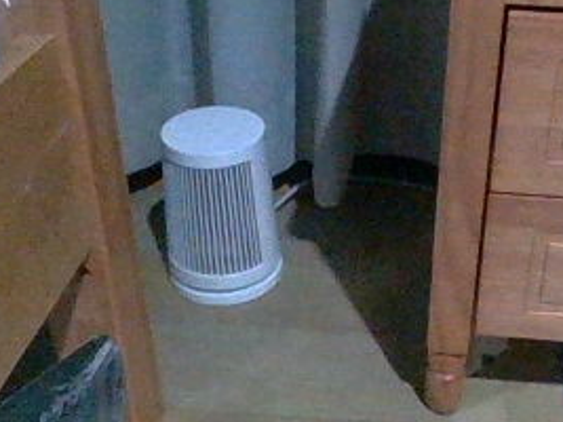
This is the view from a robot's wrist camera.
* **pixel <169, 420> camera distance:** 80.6 cm
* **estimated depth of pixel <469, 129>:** 61.0 cm
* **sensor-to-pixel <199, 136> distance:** 89.9 cm
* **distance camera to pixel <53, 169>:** 55.1 cm
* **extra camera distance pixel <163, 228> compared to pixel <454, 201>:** 41.6 cm
